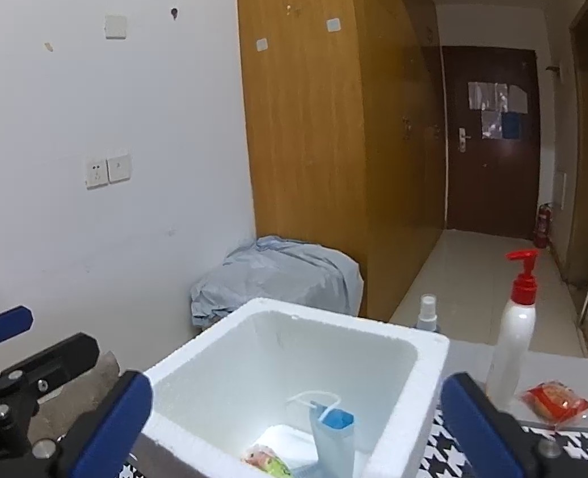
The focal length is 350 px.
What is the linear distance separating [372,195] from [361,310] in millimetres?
529

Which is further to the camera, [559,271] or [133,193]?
[559,271]

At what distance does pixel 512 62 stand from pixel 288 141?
2943 millimetres

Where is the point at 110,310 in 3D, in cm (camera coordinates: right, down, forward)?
(-64.5, 23.8, 108.1)

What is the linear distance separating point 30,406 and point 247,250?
155.7cm

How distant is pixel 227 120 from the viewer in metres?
1.500

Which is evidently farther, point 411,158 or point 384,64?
point 411,158

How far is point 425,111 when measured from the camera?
2404 millimetres

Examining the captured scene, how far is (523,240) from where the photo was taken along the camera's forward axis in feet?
10.252

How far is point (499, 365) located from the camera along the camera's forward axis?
0.295m

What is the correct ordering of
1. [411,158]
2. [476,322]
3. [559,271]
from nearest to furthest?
[476,322] → [411,158] → [559,271]

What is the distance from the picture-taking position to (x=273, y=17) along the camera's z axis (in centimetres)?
136.1

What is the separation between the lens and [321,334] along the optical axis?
274 millimetres

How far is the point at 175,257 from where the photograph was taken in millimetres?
1326

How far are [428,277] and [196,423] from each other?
8.173 ft

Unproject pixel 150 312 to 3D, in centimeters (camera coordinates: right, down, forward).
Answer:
(-55.1, 27.1, 122.9)

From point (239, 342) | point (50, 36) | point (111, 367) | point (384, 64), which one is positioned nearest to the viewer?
point (239, 342)

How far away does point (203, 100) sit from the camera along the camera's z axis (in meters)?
1.356

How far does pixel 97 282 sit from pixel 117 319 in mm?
158

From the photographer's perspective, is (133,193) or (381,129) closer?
(133,193)

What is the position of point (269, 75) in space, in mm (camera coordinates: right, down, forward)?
(-109, -747, 1463)

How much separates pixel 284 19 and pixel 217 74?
1.280 feet

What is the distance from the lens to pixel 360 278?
4.879ft
